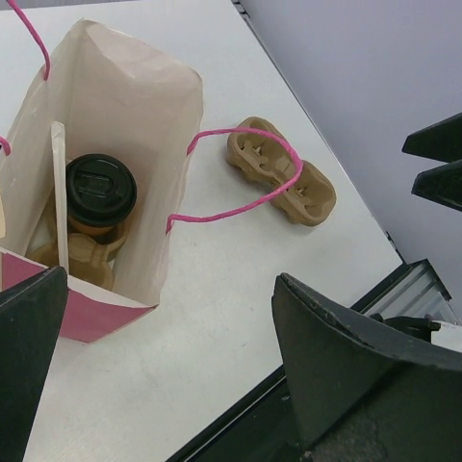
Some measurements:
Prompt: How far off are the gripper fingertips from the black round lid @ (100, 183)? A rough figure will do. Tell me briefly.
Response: Around 30 cm to the black round lid @ (100, 183).

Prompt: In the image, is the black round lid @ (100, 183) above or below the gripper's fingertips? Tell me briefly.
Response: In the image, the black round lid @ (100, 183) is above the gripper's fingertips.

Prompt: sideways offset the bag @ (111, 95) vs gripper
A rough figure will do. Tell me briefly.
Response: 7 cm left.

